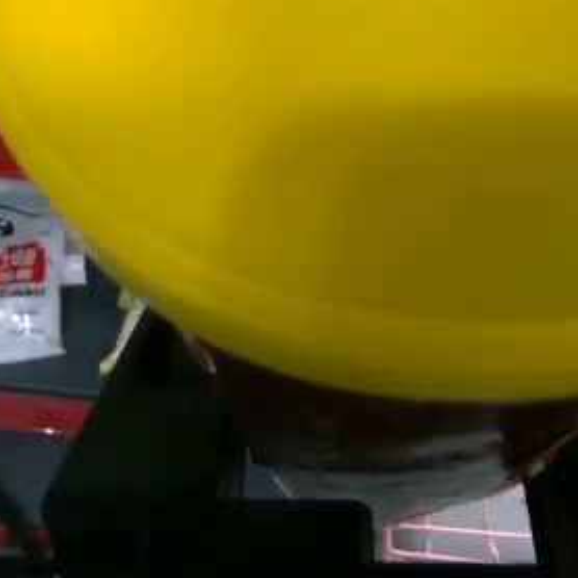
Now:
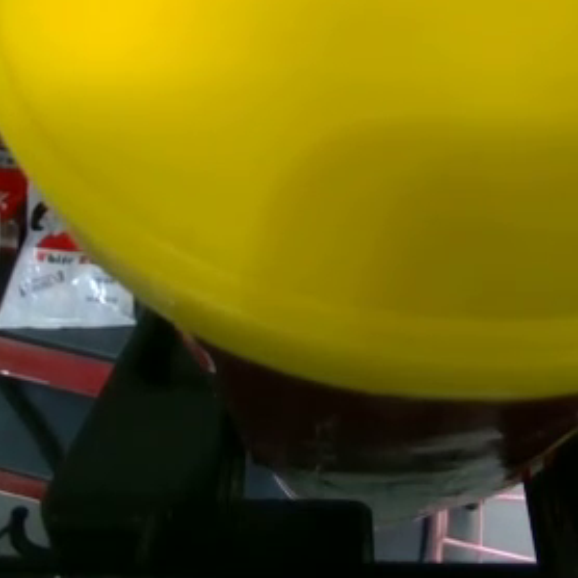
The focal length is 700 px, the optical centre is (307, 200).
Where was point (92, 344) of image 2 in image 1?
[22, 378]
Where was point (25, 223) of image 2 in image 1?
out of view
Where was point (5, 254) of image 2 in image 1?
out of view
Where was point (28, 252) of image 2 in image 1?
out of view
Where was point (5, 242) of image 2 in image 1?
out of view
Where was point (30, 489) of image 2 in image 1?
out of view
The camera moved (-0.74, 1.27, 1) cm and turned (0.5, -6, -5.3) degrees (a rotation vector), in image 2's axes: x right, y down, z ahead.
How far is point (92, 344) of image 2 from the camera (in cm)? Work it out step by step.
Same point in image 1: (22, 378)
Lens distortion: small
With the camera's turn undone = (22, 378) rotated by (-0.5, 6, 5.3) degrees = (89, 355)
Disparity in y = 355 − 344 = 11 px
Pixels from centre = 355 − 200 = 155 px
Depth = (focal length × move down − pixels from centre × move ahead) / disparity = (700 × 1.27 − 155 × 1) / 11 = (889 − 155) / 11 = 734 / 11 = 66.7 cm
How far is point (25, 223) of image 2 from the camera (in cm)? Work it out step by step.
Same point in image 1: out of view, so can't triangulate
Depth ≈ 72.0 cm
